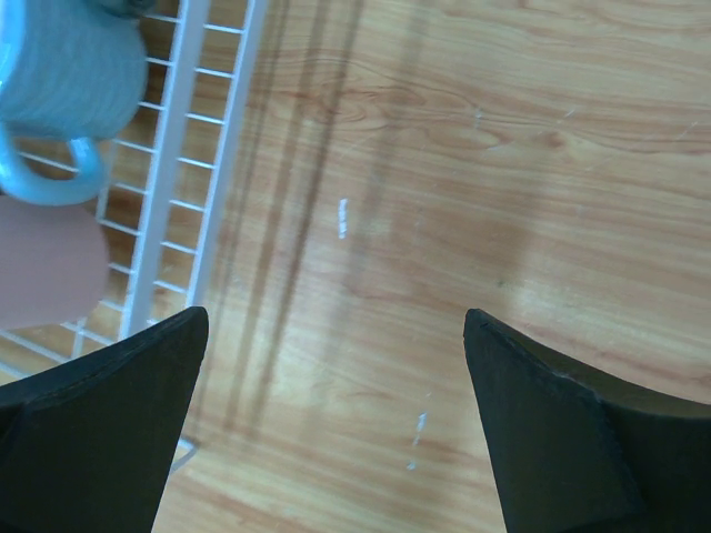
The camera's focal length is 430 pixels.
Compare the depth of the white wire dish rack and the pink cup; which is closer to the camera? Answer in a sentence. The white wire dish rack is closer.
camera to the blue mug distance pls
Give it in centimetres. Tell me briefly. Estimated at 21 centimeters.
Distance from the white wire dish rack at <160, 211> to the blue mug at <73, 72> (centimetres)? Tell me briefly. About 9 centimeters.
